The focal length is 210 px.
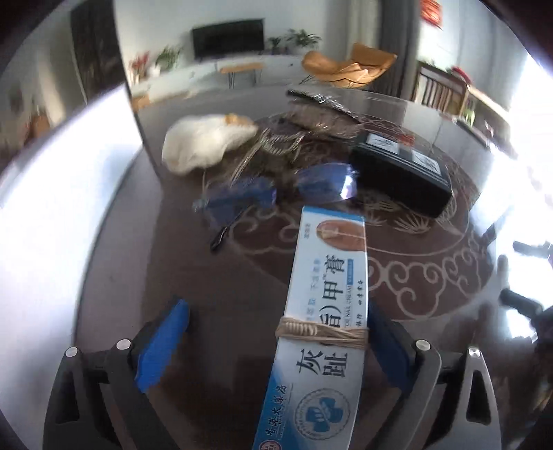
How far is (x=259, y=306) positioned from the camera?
110 mm

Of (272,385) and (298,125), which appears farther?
(298,125)

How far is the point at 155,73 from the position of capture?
1706 millimetres

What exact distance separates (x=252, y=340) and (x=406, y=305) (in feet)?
0.30

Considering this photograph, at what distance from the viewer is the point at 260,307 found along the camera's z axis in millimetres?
109

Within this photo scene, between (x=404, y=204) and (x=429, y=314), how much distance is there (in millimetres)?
96

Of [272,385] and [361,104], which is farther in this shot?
[361,104]

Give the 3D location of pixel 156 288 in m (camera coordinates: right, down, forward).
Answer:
(-0.071, 0.031, 0.116)

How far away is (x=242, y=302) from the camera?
11.1 cm

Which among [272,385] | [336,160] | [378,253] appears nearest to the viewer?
[272,385]

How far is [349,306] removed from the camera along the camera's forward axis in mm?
86

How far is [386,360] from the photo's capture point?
6.8 centimetres

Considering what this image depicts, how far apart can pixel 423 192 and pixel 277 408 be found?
17.4 centimetres

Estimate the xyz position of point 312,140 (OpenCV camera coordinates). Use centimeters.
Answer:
(4.5, -10.5, 21.0)

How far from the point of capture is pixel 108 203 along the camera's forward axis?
0.16 meters

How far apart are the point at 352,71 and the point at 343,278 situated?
1957mm

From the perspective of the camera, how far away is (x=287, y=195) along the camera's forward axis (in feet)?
0.52
